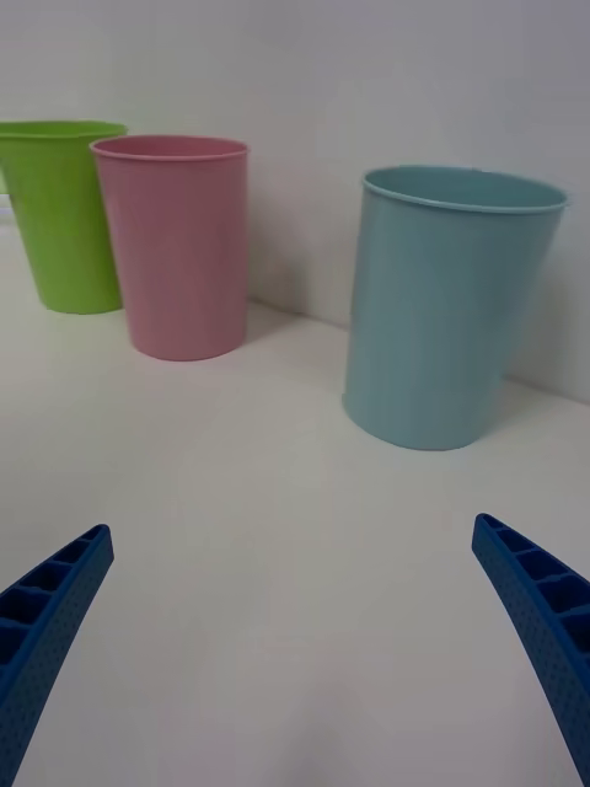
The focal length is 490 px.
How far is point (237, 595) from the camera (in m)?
0.322
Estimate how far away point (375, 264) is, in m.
0.387
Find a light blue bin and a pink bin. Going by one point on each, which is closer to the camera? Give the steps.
Light blue bin: at (456, 306), depth ~ 36.6 cm
Pink bin: at (178, 245), depth ~ 49.4 cm
Depths: 36.6 < 49.4
Answer: light blue bin
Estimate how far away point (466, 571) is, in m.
0.344
